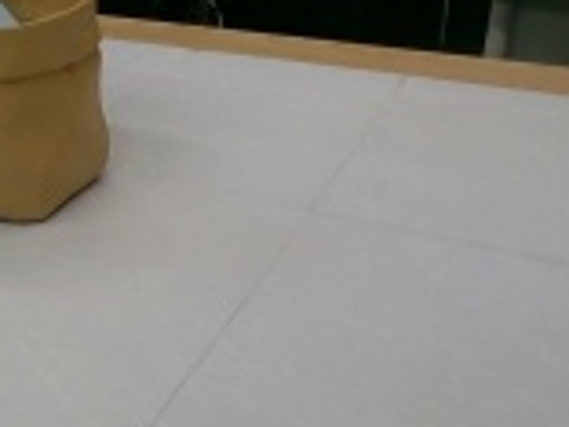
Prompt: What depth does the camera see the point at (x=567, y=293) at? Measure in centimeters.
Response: 26.2

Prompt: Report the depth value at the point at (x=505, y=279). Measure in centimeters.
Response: 26.9

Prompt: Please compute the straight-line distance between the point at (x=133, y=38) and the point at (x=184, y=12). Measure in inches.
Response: 60.7

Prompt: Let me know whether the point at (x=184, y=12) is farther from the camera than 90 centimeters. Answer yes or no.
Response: Yes.

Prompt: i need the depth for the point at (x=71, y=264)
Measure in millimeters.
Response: 267

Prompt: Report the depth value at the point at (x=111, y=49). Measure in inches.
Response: 18.3

